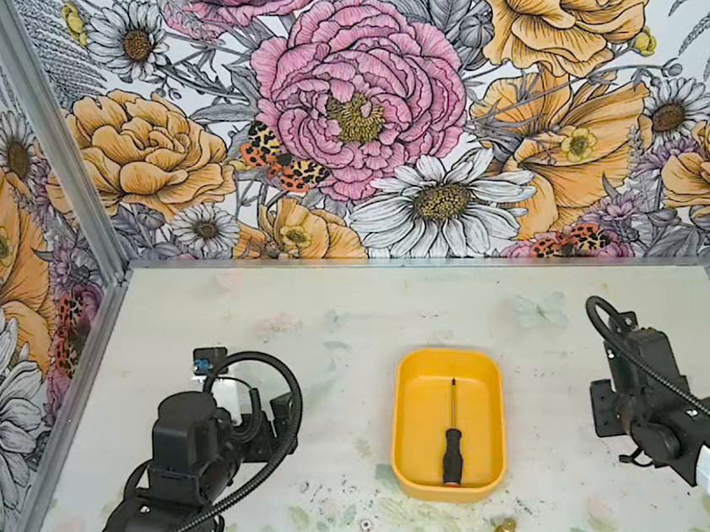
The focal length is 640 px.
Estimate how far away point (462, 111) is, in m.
1.037
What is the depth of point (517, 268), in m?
1.263
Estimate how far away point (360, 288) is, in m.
1.218
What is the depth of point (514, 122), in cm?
105.2
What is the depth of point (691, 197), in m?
1.168
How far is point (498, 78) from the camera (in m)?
0.993
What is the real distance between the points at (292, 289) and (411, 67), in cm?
46.4
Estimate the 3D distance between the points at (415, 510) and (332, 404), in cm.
22.6
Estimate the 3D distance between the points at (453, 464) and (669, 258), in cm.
67.0
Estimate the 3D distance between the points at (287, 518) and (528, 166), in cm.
70.2
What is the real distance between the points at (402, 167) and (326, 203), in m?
0.159
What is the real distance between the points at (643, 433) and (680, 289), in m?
0.680
